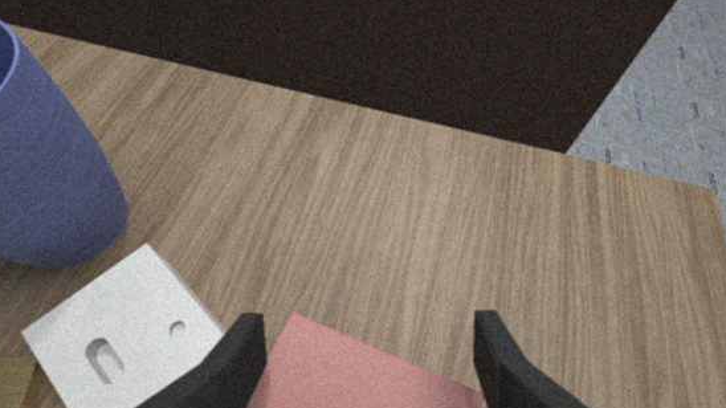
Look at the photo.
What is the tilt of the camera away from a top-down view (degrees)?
30

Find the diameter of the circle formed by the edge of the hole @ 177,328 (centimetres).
0.8

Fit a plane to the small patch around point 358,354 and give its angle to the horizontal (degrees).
0

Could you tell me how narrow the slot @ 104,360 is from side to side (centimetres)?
1.0

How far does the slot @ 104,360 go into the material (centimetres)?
1.0

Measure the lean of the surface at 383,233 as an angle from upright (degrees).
90

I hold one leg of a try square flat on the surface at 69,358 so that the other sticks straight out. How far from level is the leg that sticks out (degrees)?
90

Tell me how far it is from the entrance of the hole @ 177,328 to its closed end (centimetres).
0.4

